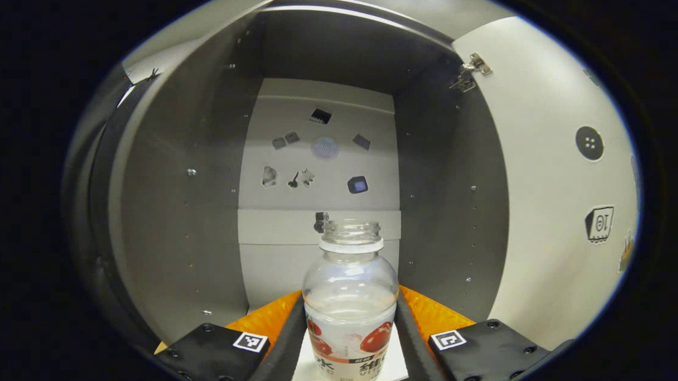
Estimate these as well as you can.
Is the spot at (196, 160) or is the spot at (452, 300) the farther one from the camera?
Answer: The spot at (452, 300)
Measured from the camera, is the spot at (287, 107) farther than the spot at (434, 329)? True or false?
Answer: True
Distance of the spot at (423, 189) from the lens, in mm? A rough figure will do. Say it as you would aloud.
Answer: Three hundred seventy-seven millimetres
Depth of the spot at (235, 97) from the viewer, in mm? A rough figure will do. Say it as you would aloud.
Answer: Two hundred fifty-seven millimetres
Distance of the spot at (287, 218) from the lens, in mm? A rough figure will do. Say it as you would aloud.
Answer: Three hundred eighty millimetres
